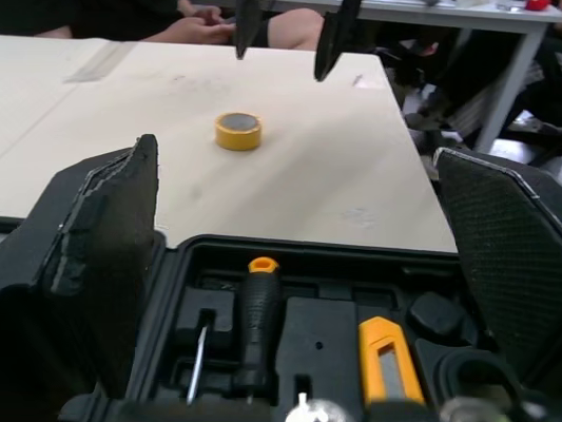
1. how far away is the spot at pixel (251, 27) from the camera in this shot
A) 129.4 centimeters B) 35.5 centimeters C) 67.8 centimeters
B)
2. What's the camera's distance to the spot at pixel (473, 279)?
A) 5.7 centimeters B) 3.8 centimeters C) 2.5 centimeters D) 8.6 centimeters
D)
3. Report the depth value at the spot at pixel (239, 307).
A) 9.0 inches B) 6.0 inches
A)
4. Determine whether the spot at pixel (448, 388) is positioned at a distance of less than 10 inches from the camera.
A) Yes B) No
A)
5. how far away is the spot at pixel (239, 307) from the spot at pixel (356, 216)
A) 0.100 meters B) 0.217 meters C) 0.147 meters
C)
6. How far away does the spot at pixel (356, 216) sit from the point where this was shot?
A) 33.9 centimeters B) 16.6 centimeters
A)
